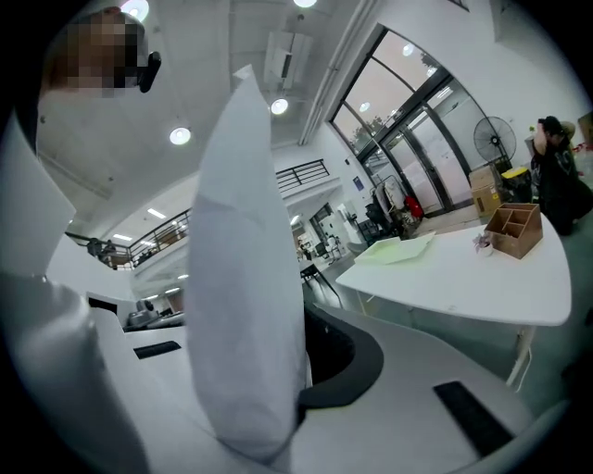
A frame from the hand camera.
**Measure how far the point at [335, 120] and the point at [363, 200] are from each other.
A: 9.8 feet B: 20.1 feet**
A

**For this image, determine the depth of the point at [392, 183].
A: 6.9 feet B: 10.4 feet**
B

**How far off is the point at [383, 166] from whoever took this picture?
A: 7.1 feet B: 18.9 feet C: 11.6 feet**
C

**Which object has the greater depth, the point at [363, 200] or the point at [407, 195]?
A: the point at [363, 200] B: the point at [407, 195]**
A

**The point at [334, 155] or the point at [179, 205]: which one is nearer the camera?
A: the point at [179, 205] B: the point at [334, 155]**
A

